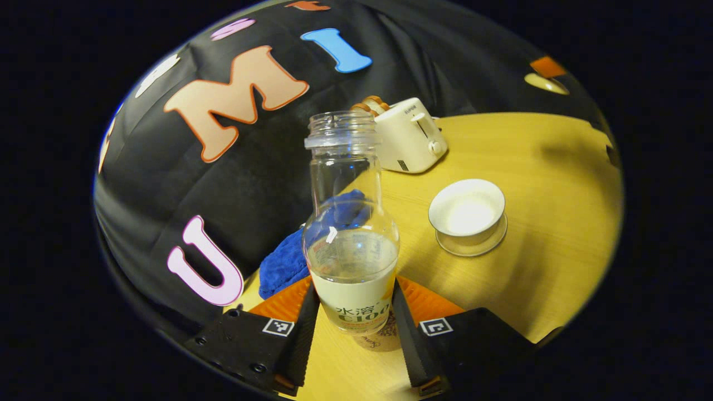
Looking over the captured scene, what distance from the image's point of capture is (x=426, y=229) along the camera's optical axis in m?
0.24

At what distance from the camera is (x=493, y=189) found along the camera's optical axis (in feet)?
0.49

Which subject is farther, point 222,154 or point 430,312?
point 222,154

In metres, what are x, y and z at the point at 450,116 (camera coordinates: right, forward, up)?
(0.385, 0.577, 0.404)

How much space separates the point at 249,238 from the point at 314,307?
41.7cm

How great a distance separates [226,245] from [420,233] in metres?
0.48

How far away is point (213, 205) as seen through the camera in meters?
0.35

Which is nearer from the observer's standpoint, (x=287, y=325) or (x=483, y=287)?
(x=287, y=325)

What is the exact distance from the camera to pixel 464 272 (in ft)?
0.51

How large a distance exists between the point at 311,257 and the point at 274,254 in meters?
0.34

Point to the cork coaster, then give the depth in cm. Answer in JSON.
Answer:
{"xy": [384, 337], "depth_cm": 13.3}

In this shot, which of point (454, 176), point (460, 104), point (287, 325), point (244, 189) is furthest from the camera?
point (460, 104)

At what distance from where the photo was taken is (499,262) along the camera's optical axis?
135 millimetres

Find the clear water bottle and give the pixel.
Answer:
[351,250]

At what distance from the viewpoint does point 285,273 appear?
30.1 cm

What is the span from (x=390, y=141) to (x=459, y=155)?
16.5 centimetres

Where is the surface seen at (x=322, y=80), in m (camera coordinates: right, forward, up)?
(-0.100, 0.402, 0.414)

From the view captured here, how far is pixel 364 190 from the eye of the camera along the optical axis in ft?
0.28

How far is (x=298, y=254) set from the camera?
331 millimetres

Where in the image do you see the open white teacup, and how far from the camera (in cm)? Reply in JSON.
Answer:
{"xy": [467, 210], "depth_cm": 17.8}
